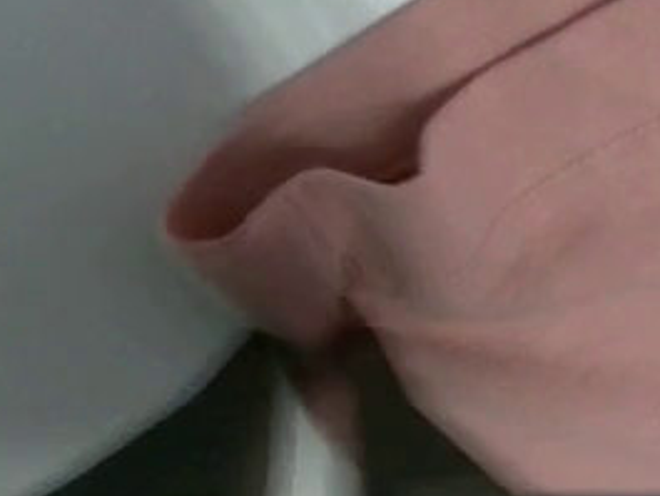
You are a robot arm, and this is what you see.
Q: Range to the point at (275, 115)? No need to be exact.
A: About 127 mm
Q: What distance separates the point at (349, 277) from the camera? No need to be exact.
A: About 142 mm
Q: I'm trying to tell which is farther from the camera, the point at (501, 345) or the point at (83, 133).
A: The point at (501, 345)
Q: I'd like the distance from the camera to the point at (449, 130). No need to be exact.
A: About 131 mm
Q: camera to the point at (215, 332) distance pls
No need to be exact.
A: About 146 mm
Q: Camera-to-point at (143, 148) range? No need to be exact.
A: About 129 mm
